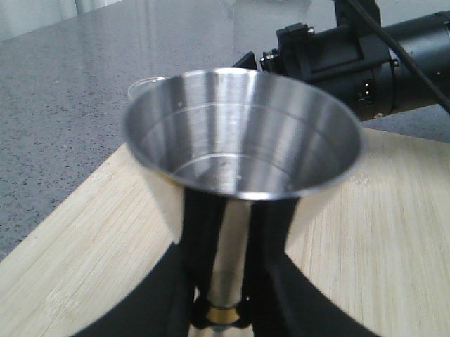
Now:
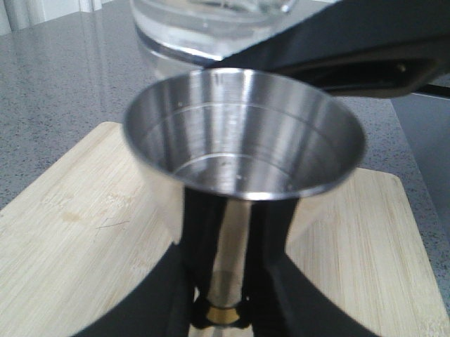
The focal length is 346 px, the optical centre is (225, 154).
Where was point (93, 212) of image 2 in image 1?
hidden
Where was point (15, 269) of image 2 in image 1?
[128, 203]
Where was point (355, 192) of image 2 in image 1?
[416, 158]
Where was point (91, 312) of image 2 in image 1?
hidden
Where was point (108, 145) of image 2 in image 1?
hidden
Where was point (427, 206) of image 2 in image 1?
out of view
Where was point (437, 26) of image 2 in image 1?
moved
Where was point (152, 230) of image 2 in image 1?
hidden
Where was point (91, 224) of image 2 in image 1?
hidden
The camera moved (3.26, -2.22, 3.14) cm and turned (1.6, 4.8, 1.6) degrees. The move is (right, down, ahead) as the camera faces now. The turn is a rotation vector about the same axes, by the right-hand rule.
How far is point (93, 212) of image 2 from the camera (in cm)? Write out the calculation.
In image 1: hidden, so can't triangulate
Estimated depth: about 23.3 cm
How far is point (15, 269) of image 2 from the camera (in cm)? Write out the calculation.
In image 1: (128, 203)
Lens distortion: small
Without the rotation = (128, 203) rotated by (-1.6, -4.8, -1.6) degrees = (97, 218)
Parallax in x = 97 - 15 = 82 px
Pixels from centre = 97 - 225 = -128 px
Depth = (focal length * move right - pixels from centre * move ahead) / parallax = (346 * 3.26 - (-128) * 3.14) / 82 = (1127.96 - (-401.92)) / 82 = 1529.88 / 82 = 18.7 cm
